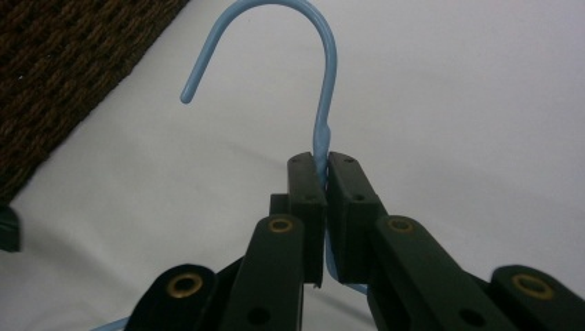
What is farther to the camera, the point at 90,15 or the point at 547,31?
the point at 90,15

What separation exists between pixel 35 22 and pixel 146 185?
13.7cm

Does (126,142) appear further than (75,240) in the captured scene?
Yes

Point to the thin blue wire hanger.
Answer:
[324, 104]

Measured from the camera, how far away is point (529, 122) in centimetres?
16.9

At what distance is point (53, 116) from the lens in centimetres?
24.0

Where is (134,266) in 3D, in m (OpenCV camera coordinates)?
(-0.102, 0.066, 0.193)

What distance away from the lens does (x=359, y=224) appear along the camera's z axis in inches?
3.07

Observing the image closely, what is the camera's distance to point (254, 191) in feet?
0.64

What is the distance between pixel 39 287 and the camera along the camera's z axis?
20.4 cm

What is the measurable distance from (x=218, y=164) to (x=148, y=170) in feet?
0.19

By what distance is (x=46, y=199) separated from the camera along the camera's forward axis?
9.26 inches

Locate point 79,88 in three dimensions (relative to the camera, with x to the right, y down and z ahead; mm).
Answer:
(-176, -63, 247)

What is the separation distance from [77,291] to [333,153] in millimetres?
195

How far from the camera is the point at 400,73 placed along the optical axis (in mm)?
202

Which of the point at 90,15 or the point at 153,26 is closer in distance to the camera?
the point at 90,15

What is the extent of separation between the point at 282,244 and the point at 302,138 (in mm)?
140

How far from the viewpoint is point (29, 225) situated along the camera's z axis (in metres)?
0.23
